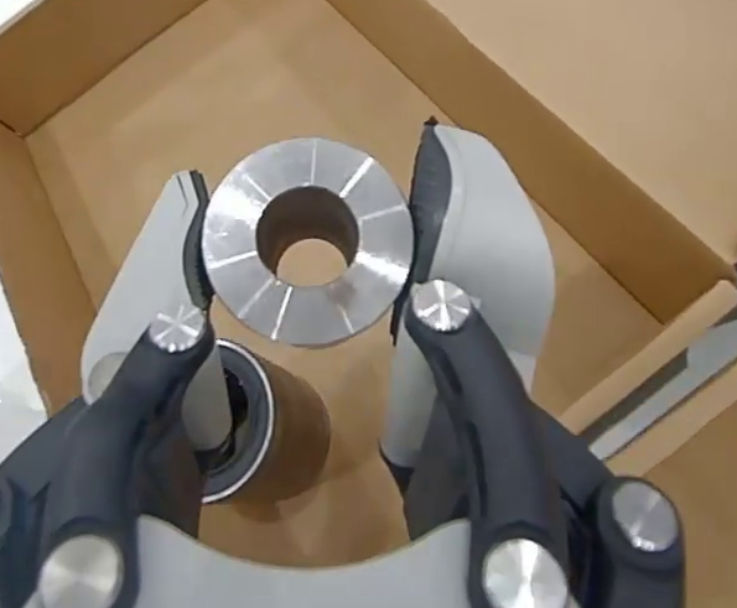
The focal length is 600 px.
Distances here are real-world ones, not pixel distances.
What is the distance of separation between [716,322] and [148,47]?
0.326m

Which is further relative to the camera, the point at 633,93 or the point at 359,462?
the point at 359,462

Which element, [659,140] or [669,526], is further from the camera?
[659,140]

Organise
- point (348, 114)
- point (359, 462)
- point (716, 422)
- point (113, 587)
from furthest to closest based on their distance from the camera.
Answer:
1. point (348, 114)
2. point (359, 462)
3. point (716, 422)
4. point (113, 587)

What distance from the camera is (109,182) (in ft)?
1.032

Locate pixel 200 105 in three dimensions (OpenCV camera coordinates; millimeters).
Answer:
(-98, -110, 314)

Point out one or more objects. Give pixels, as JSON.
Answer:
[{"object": "metal ring", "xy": [309, 311]}]

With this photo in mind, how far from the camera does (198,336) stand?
0.291 feet

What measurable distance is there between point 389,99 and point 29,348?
0.640 ft

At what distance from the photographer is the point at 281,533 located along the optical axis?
251 millimetres

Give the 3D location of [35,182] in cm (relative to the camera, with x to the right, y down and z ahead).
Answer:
(-19.3, -6.7, 31.7)

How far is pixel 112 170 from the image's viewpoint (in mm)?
317

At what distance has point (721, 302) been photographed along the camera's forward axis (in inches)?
6.75

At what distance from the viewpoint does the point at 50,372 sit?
0.755 ft

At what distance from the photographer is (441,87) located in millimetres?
263

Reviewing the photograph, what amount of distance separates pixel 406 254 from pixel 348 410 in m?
0.161

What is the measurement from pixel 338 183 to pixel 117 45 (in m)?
0.291

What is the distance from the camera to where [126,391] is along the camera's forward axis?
0.081 metres
